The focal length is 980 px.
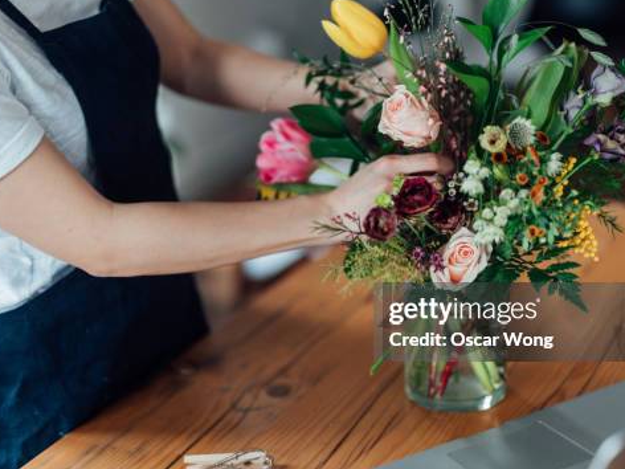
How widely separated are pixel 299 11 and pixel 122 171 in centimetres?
297

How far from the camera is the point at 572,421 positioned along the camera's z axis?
126cm

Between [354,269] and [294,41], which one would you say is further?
[294,41]

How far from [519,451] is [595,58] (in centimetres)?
48

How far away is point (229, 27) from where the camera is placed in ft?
12.2

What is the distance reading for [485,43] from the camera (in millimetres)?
1122

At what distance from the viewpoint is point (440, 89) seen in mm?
1142

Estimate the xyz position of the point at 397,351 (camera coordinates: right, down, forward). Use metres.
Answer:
(0.11, 0.15, 1.30)

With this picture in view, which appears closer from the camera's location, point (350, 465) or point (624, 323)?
point (350, 465)

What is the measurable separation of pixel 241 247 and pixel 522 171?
1.21 feet

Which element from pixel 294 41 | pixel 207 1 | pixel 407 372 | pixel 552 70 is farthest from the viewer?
pixel 294 41

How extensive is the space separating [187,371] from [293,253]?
187 centimetres

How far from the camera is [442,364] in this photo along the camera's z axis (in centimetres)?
129

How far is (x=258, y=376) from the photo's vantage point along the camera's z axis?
143 centimetres

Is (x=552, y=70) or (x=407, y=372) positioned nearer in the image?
(x=552, y=70)

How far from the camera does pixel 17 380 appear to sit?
1406 millimetres

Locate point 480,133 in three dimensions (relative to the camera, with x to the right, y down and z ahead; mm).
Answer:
(198, -120, 1162)

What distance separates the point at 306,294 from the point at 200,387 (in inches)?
12.1

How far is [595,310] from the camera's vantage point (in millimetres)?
1525

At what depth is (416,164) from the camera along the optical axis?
3.75ft

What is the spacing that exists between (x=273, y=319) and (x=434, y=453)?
0.45 m

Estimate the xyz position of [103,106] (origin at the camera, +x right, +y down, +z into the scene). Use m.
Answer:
(-0.30, -0.18, 1.40)

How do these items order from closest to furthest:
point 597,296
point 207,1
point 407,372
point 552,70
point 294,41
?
point 552,70
point 407,372
point 597,296
point 207,1
point 294,41
